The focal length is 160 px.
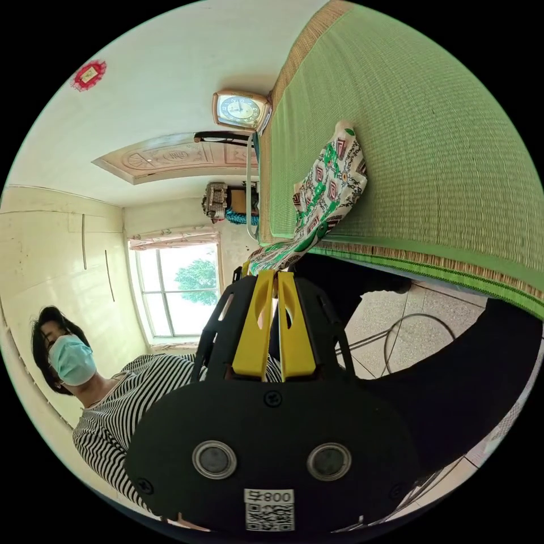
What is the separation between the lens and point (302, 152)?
40.2 centimetres

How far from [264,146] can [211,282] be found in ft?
9.785

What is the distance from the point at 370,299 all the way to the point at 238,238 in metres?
2.704

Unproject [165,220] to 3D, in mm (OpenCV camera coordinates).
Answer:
(-2192, -1113, 2628)

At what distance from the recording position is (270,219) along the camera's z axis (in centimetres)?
83.7

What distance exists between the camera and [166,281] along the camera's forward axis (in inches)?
122.47

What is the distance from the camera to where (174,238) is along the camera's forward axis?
274.2 centimetres

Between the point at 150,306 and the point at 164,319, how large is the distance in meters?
0.473

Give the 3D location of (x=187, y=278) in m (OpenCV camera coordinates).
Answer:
(-1.914, 0.054, 3.201)

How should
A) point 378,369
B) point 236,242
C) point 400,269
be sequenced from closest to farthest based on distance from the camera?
point 400,269 < point 378,369 < point 236,242

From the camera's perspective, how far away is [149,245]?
8.736 ft

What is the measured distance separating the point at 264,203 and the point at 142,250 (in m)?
3.176

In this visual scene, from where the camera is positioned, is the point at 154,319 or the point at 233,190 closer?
the point at 233,190

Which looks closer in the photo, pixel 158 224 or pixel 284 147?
pixel 284 147

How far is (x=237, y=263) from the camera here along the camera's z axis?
10.227 ft

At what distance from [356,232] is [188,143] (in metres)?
1.841

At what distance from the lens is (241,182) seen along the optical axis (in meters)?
2.183

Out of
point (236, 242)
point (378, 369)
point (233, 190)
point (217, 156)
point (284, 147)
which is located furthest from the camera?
point (236, 242)

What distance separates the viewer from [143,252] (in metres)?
2.807

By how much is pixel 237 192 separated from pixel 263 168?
5.266ft

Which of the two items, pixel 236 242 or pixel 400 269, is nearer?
pixel 400 269

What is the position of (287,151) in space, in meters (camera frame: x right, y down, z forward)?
(0.049, -0.504, 0.532)

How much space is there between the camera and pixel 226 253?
10.149ft
